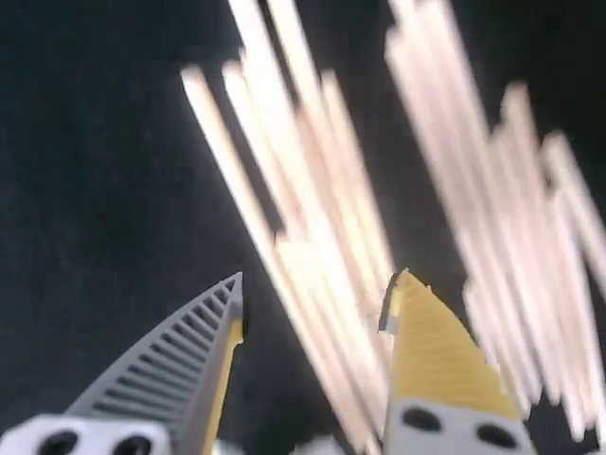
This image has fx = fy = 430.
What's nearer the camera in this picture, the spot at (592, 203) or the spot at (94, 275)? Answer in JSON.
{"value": "spot at (592, 203)"}
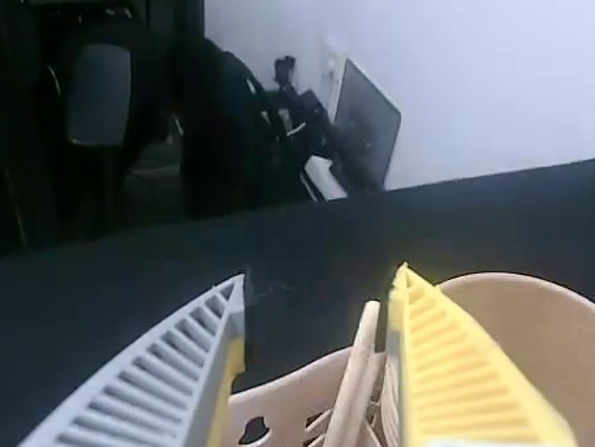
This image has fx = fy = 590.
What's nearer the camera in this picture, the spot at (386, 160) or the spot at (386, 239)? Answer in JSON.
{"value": "spot at (386, 239)"}
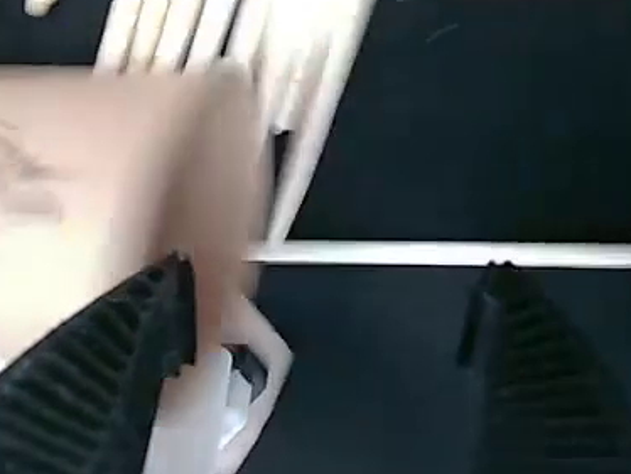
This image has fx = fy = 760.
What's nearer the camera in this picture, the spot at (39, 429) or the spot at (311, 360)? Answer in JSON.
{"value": "spot at (39, 429)"}
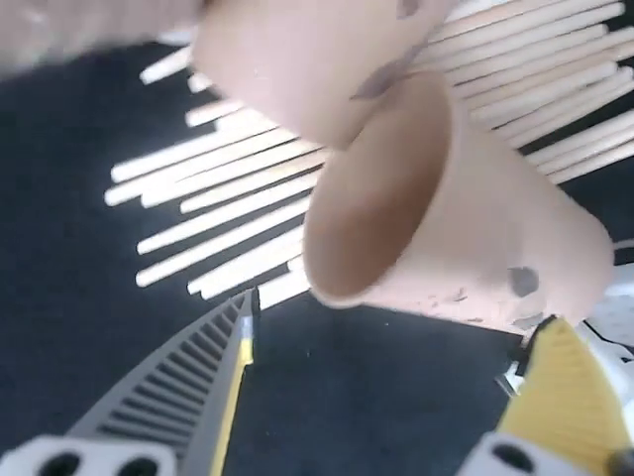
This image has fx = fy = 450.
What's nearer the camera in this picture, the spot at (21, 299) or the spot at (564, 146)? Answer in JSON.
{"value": "spot at (564, 146)"}
